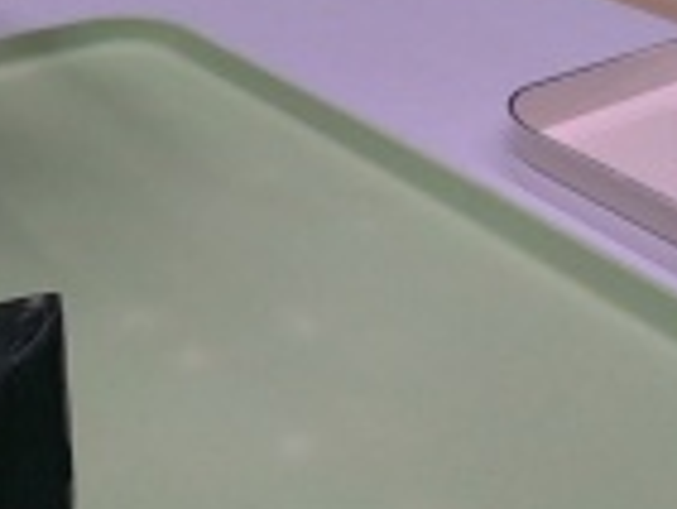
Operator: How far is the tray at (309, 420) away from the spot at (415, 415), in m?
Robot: 0.028 m.
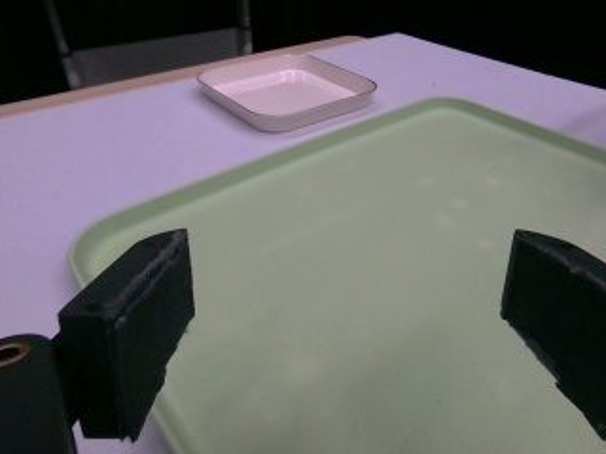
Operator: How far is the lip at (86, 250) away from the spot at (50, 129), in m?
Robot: 0.204 m.
